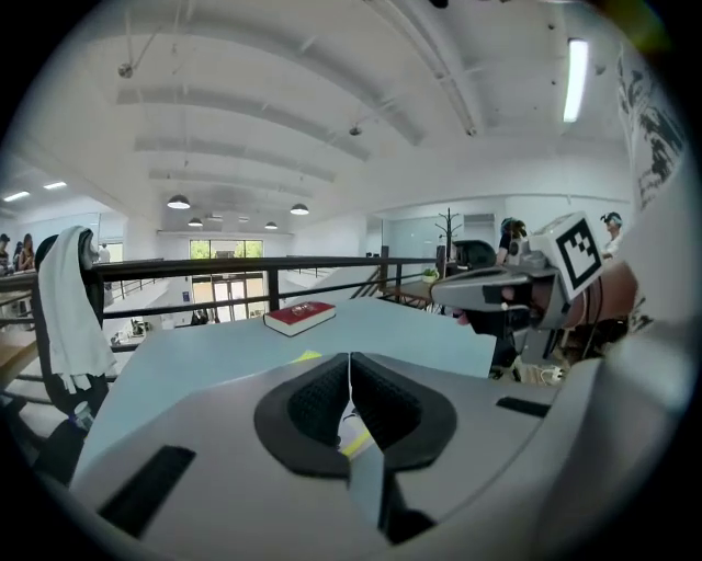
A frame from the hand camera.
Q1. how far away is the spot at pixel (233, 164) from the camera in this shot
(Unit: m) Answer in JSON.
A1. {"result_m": 3.35}

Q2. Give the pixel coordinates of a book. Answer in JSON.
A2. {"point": [299, 318]}

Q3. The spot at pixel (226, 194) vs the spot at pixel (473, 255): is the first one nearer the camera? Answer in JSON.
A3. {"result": false}

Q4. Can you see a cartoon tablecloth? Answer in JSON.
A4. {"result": false}

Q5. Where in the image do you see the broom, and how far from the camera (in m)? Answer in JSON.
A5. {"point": null, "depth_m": null}

